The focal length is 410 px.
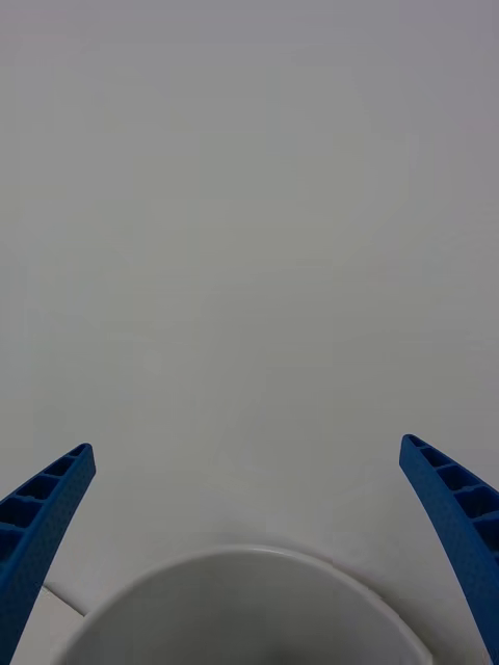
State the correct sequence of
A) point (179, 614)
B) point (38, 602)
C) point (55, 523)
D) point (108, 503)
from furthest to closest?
point (38, 602) > point (108, 503) > point (179, 614) > point (55, 523)

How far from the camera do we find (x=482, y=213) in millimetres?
180

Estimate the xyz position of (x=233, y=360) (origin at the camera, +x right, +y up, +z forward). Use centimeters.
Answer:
(-0.8, -1.6, 26.8)

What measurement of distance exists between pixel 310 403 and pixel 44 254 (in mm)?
245

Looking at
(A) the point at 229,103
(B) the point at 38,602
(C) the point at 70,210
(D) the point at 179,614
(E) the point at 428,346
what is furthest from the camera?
(B) the point at 38,602

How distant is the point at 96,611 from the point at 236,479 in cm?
11.5

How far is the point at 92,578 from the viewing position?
0.439 m

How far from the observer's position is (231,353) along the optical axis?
0.878ft

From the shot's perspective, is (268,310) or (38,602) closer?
(268,310)

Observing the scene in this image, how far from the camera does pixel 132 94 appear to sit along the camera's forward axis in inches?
10.03

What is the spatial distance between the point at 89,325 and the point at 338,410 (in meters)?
0.207

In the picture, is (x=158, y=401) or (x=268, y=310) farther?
(x=158, y=401)

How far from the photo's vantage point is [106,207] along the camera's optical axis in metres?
0.287

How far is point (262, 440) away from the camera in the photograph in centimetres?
27.3

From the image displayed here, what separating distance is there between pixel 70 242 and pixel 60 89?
0.105 meters

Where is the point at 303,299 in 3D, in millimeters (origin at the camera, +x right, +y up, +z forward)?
(33, 20, 233)

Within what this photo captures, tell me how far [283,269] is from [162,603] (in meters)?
0.225

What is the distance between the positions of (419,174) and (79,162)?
228 millimetres

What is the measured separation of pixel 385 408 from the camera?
0.225 m

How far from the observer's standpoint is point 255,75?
0.217 meters

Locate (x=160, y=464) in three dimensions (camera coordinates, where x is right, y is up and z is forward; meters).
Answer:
(-0.069, -0.105, 0.331)

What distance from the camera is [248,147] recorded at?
22.6 cm

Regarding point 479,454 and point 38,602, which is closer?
point 479,454
